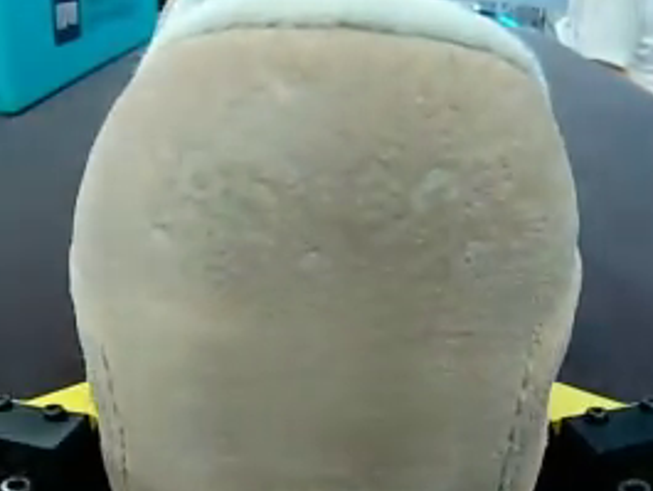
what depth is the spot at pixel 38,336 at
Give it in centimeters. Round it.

Estimated at 17 cm.

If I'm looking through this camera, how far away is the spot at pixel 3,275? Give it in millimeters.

Around 198 mm.

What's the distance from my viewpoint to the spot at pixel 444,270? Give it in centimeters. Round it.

Close to 5 cm.

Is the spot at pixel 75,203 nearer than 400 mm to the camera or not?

Yes

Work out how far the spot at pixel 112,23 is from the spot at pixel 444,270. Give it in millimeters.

Roughly 601 mm.

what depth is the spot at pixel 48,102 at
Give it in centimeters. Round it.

Roughly 41 cm.

